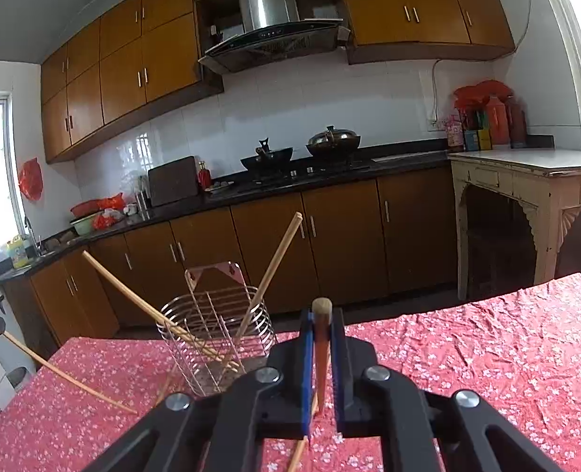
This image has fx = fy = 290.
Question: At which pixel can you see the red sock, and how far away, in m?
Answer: Red sock not found

Question: From where this photo was taken, how far away is the spot at x=107, y=114 (m)?
Answer: ~1.58 meters

Question: What's the depth to the spot at x=446, y=139 (m)?
Answer: ~1.72 meters

Question: Find the difference in distance from the camera, the spot at x=139, y=71 versus the worn cream side table located at x=553, y=189. Report lengths in m.
Answer: ~0.96 meters

